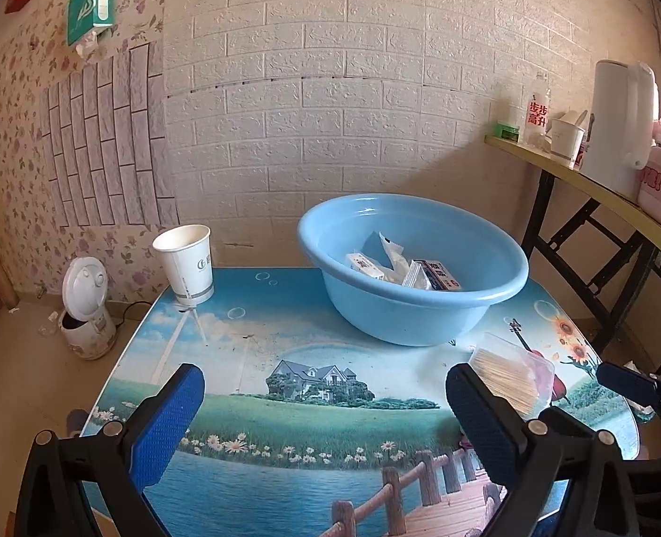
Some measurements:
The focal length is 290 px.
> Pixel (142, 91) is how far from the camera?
~58.4 cm
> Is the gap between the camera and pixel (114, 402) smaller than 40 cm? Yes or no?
yes
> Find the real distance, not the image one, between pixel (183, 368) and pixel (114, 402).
~20.4 cm
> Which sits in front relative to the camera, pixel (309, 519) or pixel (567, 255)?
pixel (309, 519)
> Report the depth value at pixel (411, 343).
~27.0 cm
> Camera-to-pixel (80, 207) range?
~77.0 cm
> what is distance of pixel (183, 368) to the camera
~9.4 cm
